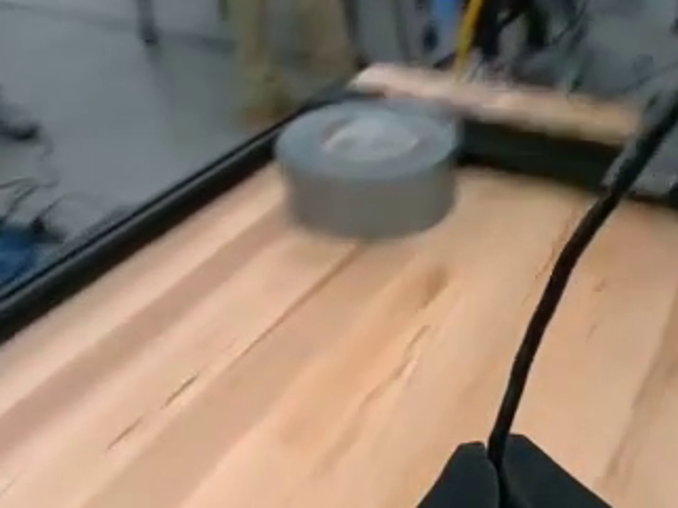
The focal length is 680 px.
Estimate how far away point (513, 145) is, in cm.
57.9
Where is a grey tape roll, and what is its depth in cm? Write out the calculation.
Location: (368, 152)
Opposite edges: (282, 170), (454, 170)
Size in the image = 454 - 282 = 172 px
True size ≈ 12.5 cm
Depth = focal length · true size / size in the image = 680 · 12.5 / 172 = 49.4 cm
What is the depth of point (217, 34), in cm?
302.8
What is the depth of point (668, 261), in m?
0.475
